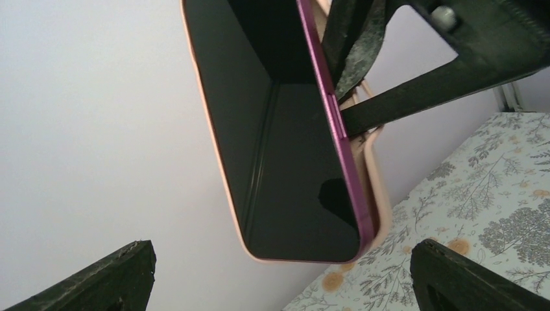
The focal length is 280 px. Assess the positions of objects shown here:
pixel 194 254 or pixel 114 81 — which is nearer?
pixel 114 81

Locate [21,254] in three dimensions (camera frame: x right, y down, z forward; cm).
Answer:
(-33.6, 13.2, 36.6)

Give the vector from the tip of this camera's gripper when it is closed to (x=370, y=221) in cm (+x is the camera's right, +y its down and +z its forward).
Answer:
(3.1, -1.1, 0.1)

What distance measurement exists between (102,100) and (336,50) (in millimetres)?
371

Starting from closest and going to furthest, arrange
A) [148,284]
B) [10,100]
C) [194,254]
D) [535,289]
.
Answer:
[148,284] < [535,289] < [10,100] < [194,254]

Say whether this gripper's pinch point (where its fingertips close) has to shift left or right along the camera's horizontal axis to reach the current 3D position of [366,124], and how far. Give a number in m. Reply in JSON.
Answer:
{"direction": "right", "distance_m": 0.030}

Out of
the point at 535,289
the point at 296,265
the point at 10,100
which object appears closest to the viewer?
the point at 535,289

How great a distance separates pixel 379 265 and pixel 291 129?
1.401 feet

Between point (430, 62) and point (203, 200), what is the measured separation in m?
0.480

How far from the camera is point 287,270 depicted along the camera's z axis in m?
0.501

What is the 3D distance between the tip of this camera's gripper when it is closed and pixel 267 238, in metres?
0.032

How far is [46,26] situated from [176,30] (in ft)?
0.494

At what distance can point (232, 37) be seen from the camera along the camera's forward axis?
0.399 ft

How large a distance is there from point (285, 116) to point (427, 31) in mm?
528

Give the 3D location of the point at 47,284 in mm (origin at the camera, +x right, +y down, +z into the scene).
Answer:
(-314, 178, 381)

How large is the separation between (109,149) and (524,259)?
0.552 meters

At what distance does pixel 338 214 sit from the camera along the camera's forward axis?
0.101m

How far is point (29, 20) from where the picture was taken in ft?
1.095

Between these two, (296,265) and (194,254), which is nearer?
(194,254)

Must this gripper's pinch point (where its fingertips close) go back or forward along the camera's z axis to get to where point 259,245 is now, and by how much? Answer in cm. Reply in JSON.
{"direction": "forward", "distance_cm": 3.5}

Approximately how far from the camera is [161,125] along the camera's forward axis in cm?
39.5

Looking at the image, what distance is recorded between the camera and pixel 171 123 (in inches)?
15.69

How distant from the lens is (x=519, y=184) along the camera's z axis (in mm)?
429

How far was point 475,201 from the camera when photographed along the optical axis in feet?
1.475

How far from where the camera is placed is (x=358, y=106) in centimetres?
9.8

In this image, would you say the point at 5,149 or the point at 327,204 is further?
the point at 5,149

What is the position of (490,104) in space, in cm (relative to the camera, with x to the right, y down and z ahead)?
(46.2, -10.8, 60.0)
